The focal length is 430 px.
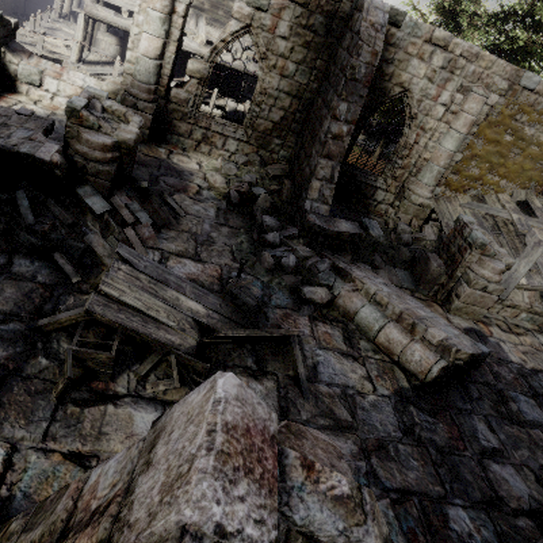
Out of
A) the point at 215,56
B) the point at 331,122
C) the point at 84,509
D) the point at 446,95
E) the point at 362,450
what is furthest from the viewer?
the point at 446,95

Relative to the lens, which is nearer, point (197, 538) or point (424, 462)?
point (197, 538)

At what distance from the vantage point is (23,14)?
3128 centimetres

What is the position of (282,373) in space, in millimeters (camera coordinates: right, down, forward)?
(189, 1780, 7696)

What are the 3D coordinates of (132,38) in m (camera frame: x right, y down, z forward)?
(-3.97, -6.64, 12.10)

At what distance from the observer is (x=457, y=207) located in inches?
613

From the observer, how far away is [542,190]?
16.3 meters

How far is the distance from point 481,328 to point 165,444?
1207cm

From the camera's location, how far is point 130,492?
1.28 meters

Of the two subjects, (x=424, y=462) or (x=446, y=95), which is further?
(x=446, y=95)

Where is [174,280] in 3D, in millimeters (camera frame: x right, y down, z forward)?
(-1681, 153, 7450)

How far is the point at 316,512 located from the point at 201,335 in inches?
253

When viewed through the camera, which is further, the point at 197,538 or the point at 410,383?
the point at 410,383

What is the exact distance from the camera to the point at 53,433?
5.35 m

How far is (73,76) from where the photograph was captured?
13.1 m

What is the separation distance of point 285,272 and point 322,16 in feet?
25.8

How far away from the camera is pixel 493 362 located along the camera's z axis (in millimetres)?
10618

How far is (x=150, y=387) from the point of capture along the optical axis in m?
6.33

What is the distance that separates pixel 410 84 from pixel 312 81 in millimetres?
3239

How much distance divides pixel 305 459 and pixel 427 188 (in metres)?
15.1

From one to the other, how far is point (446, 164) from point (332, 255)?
695 centimetres

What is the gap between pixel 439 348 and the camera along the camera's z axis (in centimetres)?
865

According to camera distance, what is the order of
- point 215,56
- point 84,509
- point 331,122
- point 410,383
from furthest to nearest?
point 215,56
point 331,122
point 410,383
point 84,509
